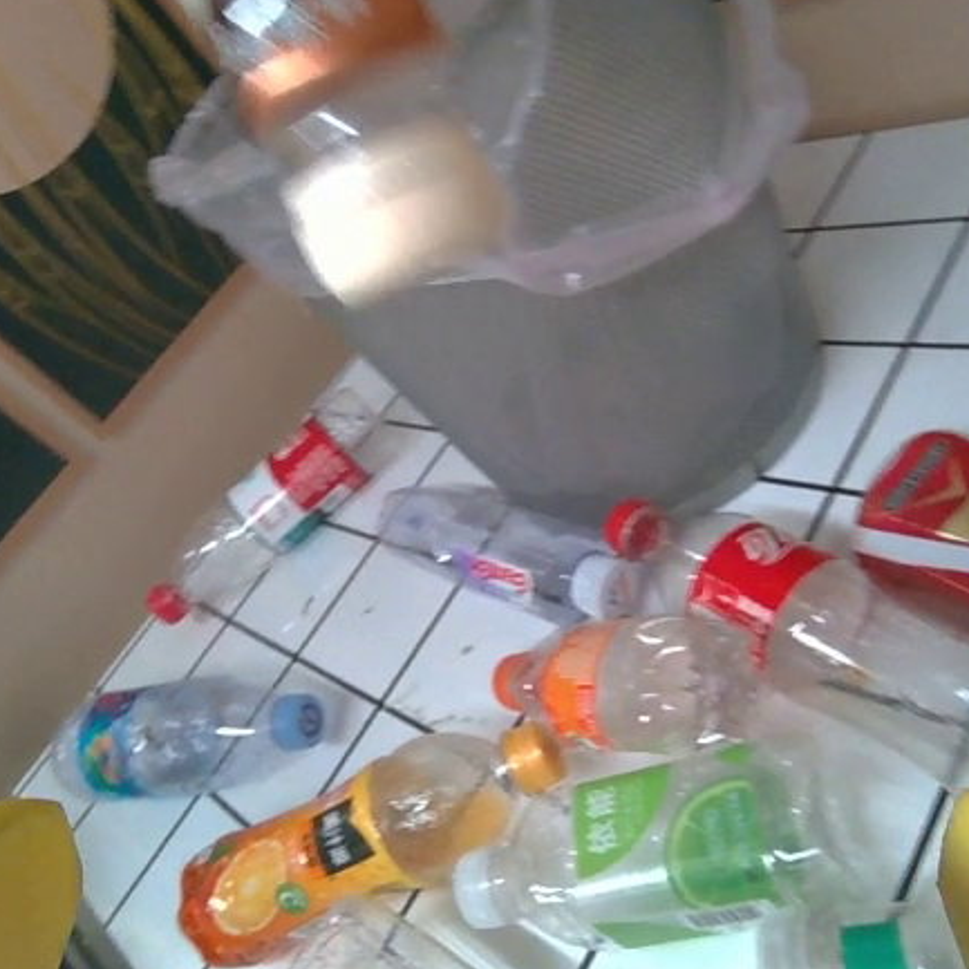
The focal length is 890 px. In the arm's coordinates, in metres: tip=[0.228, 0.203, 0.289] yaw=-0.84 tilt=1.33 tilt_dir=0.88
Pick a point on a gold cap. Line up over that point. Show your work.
Gold cap: at (529, 746)
Where the gripper would land: below the picture
Offset right in the picture ≈ -0.119 m
Offset up in the picture ≈ 0.173 m
Picture right, in the arm's axes = (cos(yaw), sin(yaw)) = (cos(-0.84), sin(-0.84)) = (0.667, -0.745)
Picture up, in the arm's axes = (-sin(yaw), cos(yaw)) = (0.745, 0.667)
Move = offset right × picture right + offset up × picture up = -0.119 × (0.667, -0.745) + 0.173 × (0.745, 0.667) = (0.050, 0.204) m
New position = tip + move = (0.228, 0.203) + (0.050, 0.204) = (0.278, 0.407) m
Distance to move = √(0.050² + 0.204²) = 0.210 m
Lined up before the move (within 0.02 m)? 0.210 ≥ 0.02, so no
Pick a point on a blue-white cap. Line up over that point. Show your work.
Blue-white cap: at (296, 717)
Where the gripper would land: below the picture
Offset right in the picture ≈ -0.269 m
Offset up in the picture ≈ 0.245 m
Picture right, in the arm's axes = (cos(yaw), sin(yaw)) = (cos(-0.84), sin(-0.84)) = (0.667, -0.745)
Picture up, in the arm's axes = (-sin(yaw), cos(yaw)) = (0.745, 0.667)
Move = offset right × picture right + offset up × picture up = -0.269 × (0.667, -0.745) + 0.245 × (0.745, 0.667) = (0.003, 0.364) m
New position = tip + move = (0.228, 0.203) + (0.003, 0.364) = (0.231, 0.567) m
Distance to move = √(0.003² + 0.364²) = 0.364 m
Lined up before the move (within 0.02 m)? 0.364 ≥ 0.02, so no
